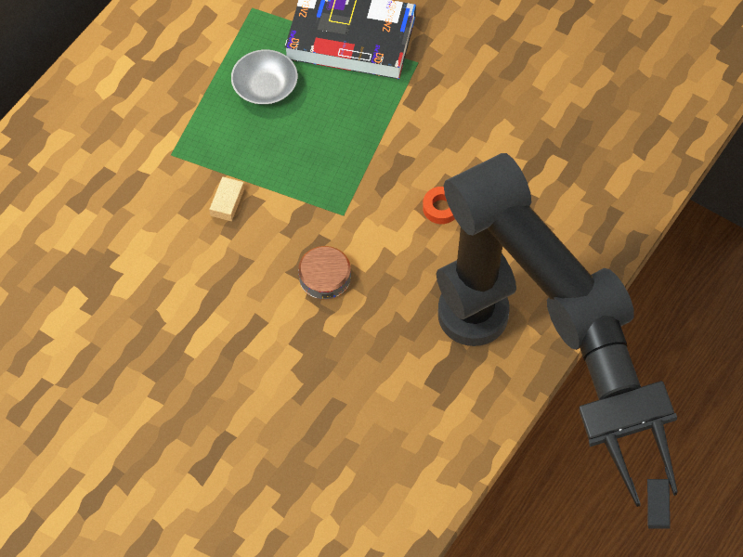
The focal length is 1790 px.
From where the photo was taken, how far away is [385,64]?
310.5 cm

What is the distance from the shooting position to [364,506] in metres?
2.75

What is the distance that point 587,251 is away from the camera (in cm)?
296.3

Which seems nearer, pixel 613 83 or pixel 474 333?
pixel 474 333

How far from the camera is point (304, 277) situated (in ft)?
9.52

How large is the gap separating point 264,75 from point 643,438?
1.22 metres

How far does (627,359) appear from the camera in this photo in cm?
255.4

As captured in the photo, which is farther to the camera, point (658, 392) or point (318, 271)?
point (318, 271)

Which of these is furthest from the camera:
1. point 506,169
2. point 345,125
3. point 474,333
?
point 345,125

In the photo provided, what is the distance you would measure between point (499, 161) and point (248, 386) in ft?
1.93

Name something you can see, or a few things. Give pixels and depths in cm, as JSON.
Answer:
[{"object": "box", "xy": [227, 199], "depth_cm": 299.0}, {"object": "book", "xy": [352, 34], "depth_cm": 313.6}]

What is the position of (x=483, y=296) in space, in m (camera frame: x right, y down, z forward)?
(0.173, 0.028, 2.768)

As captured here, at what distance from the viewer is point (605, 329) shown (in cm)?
256.2

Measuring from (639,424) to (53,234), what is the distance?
1.05m

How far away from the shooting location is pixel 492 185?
2522mm

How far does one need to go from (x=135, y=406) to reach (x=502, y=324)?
1.961ft

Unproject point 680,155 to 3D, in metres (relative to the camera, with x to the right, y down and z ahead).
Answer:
(0.525, -0.209, 3.052)

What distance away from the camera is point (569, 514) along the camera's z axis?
12.143ft
